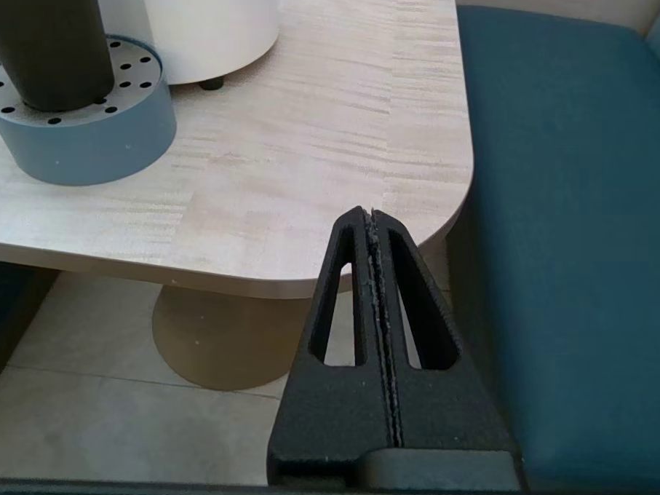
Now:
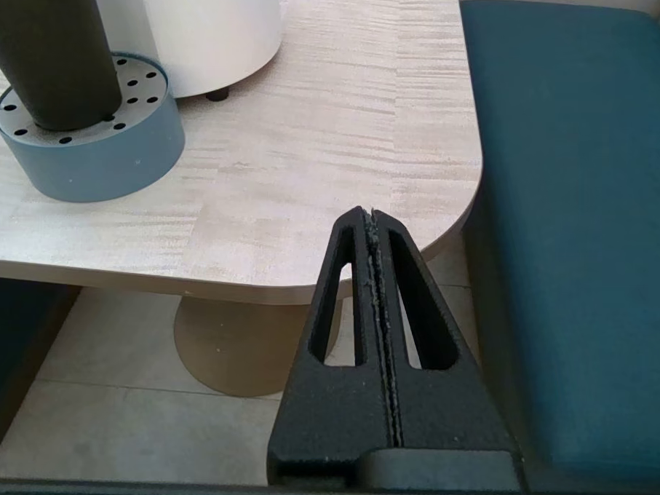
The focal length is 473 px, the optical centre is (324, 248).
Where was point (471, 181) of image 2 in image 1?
[461, 184]
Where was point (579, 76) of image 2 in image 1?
[568, 88]
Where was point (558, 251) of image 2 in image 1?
[540, 259]
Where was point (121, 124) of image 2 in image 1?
[113, 108]
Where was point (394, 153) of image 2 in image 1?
[387, 152]
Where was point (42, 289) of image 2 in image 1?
[19, 273]
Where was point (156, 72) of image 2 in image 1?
[151, 57]
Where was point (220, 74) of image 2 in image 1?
[215, 63]
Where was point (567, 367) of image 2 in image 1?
[543, 372]
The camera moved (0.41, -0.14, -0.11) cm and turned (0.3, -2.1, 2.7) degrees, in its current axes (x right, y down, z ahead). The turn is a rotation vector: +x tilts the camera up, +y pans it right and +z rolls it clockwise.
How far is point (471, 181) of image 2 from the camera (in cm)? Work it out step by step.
Same point in image 1: (461, 184)
Lens distortion: small
With the camera's turn undone = (461, 184) rotated by (-0.3, 2.1, -2.7) degrees = (477, 179)
Parallax in x = 477 - 471 = 6 px, too small to triangulate
Depth by eye ≈ 34.7 cm
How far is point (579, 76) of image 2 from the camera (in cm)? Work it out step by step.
Same point in image 1: (568, 88)
Lens distortion: small
With the camera's turn undone = (568, 88) rotated by (-0.3, 2.1, -2.7) degrees = (582, 76)
Parallax in x = 582 - 579 = 3 px, too small to triangulate
Depth by eye ≈ 98.1 cm
